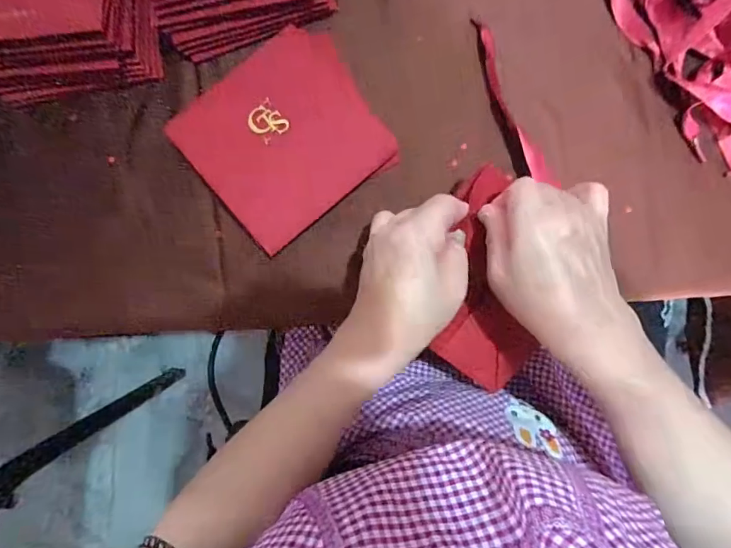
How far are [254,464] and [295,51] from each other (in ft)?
1.10

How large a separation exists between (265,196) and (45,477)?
807 millimetres

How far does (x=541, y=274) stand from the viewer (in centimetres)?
27.4

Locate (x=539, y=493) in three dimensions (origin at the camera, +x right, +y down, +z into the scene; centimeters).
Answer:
(8.5, 10.7, 21.4)

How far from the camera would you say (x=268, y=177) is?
361 mm

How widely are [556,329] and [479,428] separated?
0.374 feet

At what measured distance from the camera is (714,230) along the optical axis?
36.4 centimetres

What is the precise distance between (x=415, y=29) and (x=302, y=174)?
174mm

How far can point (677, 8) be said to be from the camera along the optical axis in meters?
0.37

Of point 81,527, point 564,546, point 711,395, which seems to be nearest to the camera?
point 564,546

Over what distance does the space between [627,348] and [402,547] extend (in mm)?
178

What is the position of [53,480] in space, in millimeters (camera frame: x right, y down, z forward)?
(-582, 386, 817)

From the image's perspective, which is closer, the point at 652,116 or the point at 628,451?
the point at 628,451

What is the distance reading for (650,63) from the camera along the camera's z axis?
0.38 metres

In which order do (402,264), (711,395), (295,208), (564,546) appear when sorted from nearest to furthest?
(564,546), (402,264), (295,208), (711,395)

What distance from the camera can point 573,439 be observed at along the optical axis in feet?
1.26

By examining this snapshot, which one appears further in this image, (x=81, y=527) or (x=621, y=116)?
(x=81, y=527)

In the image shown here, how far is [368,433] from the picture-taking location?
354mm

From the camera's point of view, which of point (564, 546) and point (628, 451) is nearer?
point (564, 546)

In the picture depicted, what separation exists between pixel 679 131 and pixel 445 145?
7.72 inches

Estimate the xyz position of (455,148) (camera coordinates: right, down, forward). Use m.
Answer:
(0.079, -0.110, 0.385)

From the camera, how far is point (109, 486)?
2.832 ft

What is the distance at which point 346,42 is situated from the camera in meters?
0.40
